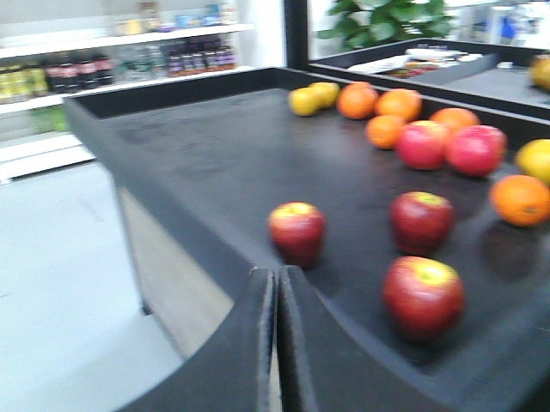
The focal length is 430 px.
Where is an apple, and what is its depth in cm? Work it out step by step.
Pixel: (423, 293)
Edges: (423, 257), (423, 341)
Apparent size = 341 - 257 = 84 px
Physical size ≈ 8.2 cm
Distance = focal length × physical size / apparent size = 430 × 8.2 / 84 = 42.0 cm
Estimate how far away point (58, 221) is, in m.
2.144
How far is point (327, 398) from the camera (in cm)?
6.0
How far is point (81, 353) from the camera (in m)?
1.354
